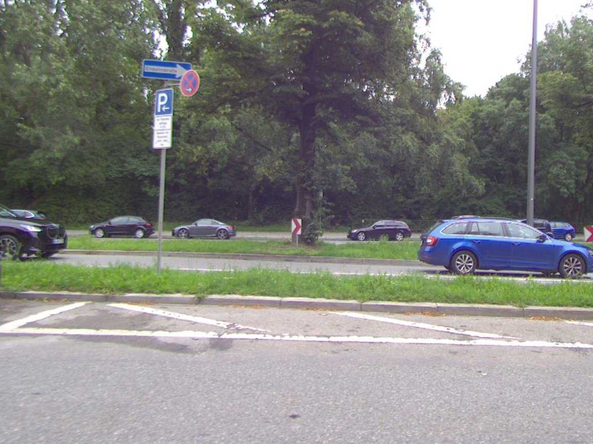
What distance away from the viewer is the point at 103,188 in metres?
43.6

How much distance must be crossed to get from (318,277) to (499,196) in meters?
43.1

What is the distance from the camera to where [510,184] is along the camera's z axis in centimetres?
4675

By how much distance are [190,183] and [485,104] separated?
89.2 ft

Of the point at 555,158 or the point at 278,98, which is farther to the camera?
the point at 555,158

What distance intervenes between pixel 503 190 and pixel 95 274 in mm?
44876

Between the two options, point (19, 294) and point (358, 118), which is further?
point (358, 118)

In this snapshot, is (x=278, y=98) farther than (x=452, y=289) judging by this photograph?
Yes

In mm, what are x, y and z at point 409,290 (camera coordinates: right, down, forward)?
(1707, 985, 7571)

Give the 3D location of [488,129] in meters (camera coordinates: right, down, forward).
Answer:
(18.33, -8.45, 47.10)

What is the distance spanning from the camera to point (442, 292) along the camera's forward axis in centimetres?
746

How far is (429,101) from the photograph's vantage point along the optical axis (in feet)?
142

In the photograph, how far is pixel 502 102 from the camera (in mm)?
46519

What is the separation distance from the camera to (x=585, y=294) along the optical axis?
719 cm

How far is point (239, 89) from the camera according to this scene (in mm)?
19094

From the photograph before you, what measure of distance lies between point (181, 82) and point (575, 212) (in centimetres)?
4816

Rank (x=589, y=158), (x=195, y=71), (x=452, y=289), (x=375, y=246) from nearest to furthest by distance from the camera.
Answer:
(x=452, y=289) → (x=195, y=71) → (x=375, y=246) → (x=589, y=158)

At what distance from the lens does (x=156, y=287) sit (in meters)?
7.94

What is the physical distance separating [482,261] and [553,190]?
40.9 metres

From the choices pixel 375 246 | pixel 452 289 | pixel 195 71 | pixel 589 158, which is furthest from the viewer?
pixel 589 158

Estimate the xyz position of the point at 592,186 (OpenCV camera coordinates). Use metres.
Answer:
(28.43, -3.30, 46.81)

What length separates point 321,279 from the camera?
8.11 meters

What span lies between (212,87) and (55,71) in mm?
21697
